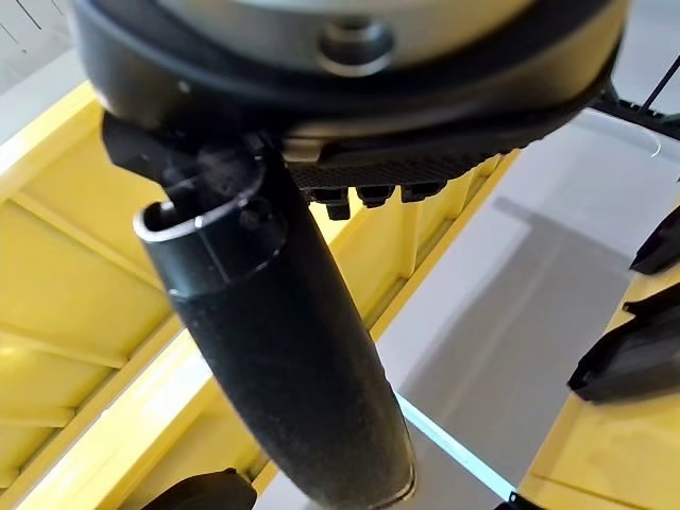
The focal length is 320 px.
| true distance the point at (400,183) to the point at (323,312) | 3.2 cm |
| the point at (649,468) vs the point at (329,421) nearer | the point at (329,421) |
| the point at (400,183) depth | 6.8 cm |
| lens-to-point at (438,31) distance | 4.1 cm |
